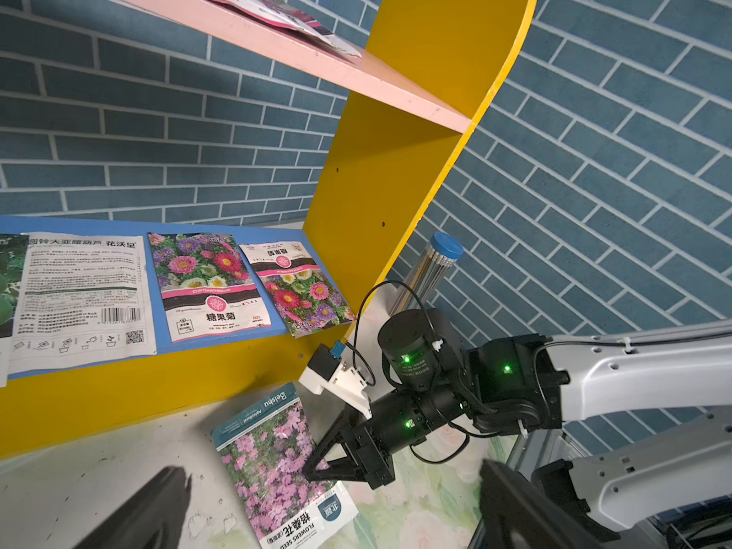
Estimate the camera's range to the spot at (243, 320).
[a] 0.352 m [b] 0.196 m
a
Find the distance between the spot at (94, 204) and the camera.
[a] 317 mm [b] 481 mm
b
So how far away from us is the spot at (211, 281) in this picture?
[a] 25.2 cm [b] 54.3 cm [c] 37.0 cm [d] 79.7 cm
c
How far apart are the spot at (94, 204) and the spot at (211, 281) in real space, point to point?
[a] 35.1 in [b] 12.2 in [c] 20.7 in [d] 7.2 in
b
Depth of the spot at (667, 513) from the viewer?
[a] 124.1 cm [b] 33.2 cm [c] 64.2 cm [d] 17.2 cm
c
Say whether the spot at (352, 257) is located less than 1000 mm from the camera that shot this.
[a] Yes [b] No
a
